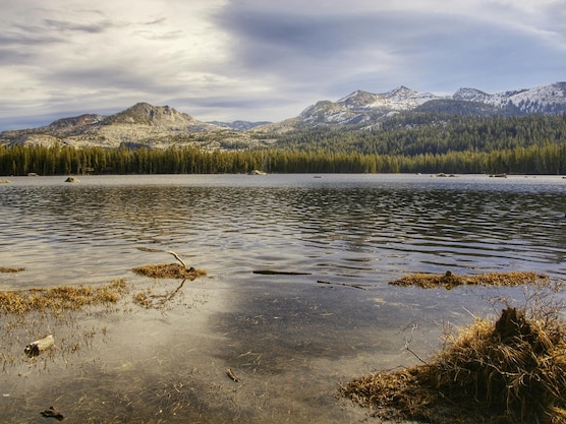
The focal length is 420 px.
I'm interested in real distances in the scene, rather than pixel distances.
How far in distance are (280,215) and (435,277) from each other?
32.8 m

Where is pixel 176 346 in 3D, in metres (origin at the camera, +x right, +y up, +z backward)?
(-3.11, -3.94, -12.23)

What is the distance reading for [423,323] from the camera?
1407cm

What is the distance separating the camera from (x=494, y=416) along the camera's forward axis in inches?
325

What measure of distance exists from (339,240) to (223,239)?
30.8 ft

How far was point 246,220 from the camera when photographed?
1840 inches

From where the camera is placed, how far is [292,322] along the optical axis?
1424cm

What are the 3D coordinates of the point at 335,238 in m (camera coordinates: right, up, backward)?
(4.30, -2.18, -34.04)

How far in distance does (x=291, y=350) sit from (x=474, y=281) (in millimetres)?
11893

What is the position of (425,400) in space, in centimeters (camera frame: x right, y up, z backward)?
(306, -406, -893)

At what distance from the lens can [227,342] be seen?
12.6 meters

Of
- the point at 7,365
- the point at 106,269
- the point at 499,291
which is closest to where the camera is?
the point at 7,365

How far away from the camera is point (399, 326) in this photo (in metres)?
13.8

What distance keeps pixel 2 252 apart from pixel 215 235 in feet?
50.0

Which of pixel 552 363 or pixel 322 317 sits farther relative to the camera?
pixel 322 317

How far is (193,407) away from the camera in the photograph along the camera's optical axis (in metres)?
8.93

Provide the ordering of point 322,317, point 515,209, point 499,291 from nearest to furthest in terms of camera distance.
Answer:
point 322,317 → point 499,291 → point 515,209

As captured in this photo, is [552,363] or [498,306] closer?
[552,363]

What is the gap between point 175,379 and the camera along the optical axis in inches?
400

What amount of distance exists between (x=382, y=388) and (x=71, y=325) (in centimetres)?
1020

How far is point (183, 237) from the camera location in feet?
116

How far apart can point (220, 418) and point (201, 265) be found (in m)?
16.2

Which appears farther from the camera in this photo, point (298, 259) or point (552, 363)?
point (298, 259)
